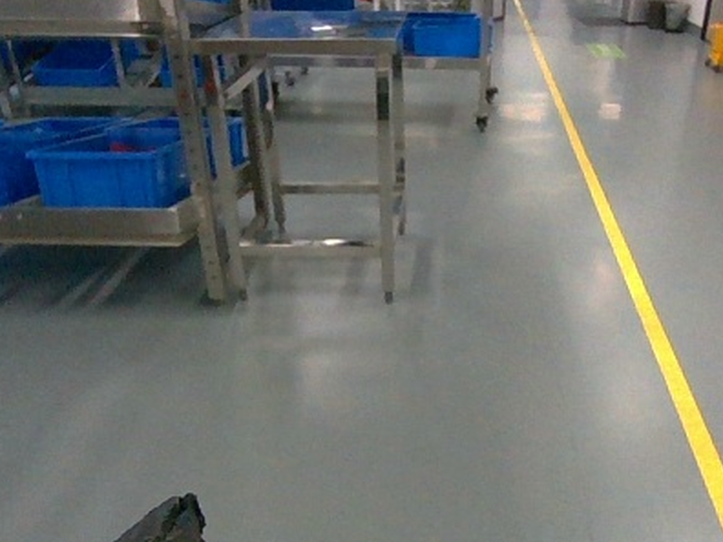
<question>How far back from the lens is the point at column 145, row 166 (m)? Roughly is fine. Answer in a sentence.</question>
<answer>The point at column 145, row 166 sits 2.06 m from the camera.</answer>
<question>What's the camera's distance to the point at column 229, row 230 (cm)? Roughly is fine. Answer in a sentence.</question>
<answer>The camera sees the point at column 229, row 230 at a depth of 228 cm.</answer>
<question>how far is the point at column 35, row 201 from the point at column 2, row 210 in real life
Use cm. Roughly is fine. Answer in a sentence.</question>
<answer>The distance separating the point at column 2, row 210 and the point at column 35, row 201 is roughly 11 cm.</answer>
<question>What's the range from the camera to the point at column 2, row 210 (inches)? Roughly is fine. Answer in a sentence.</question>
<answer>In camera coordinates, the point at column 2, row 210 has a depth of 85 in.</answer>
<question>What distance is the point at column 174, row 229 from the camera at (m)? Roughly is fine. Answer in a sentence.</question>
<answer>The point at column 174, row 229 lies at roughly 2.12 m from the camera.</answer>
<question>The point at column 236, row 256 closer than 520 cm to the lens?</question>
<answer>Yes.</answer>
